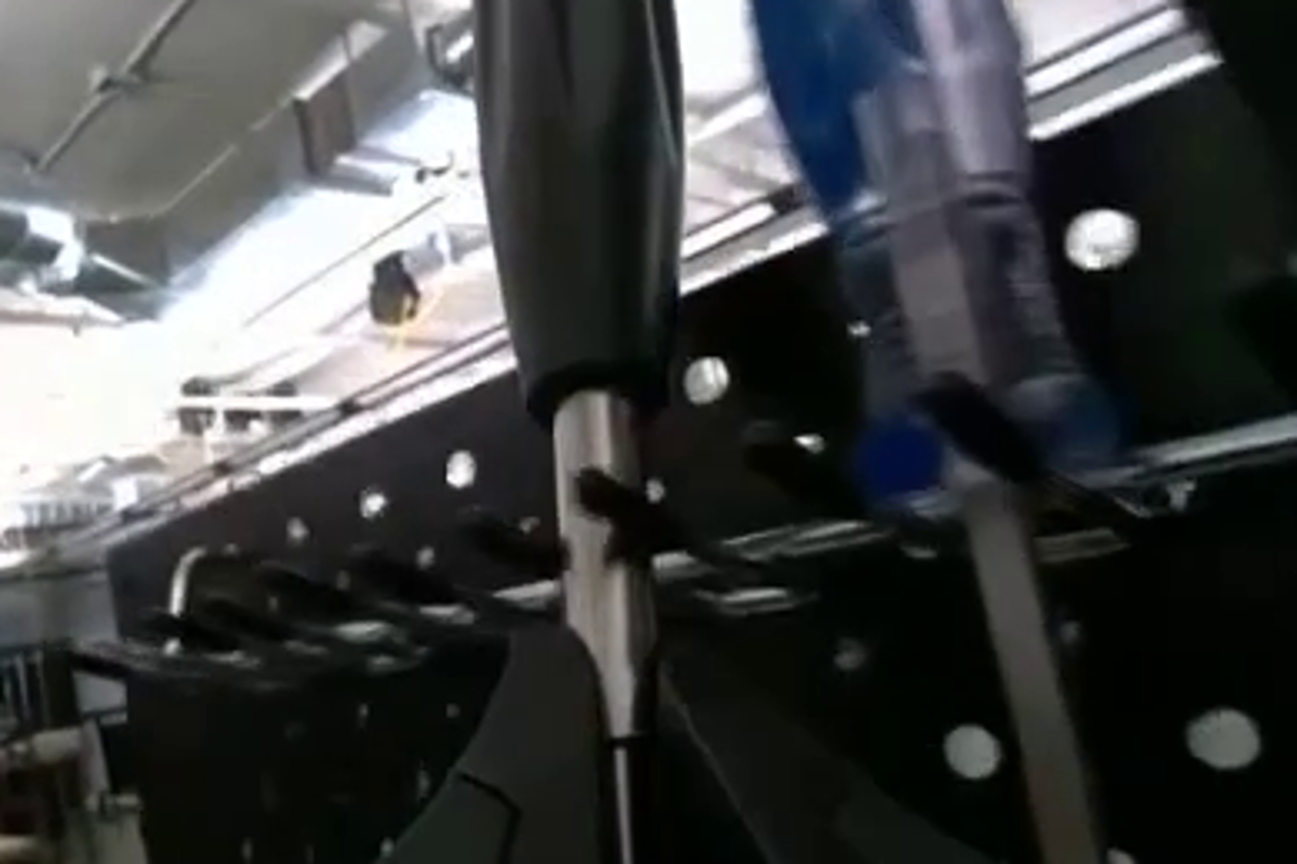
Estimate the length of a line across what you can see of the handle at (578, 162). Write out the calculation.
Actual size ≈ 2.1 cm
Opposite edges: (486, 165), (682, 160)
Size in pixels = √((682 - 486)² + (165 - 160)²) = 196 px
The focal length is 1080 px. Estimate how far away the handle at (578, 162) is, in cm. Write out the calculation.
Depth = focal length · actual size / size in pixels = 1080 · 2.1 / 196 = 11.6 cm
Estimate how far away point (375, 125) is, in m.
2.236
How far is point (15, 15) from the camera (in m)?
2.042
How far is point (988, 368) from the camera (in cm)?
9.6
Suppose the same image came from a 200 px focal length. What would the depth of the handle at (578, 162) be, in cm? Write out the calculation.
Depth = focal length · actual size / size in pixels = 200 · 2.1 / 196 = 2.1 cm
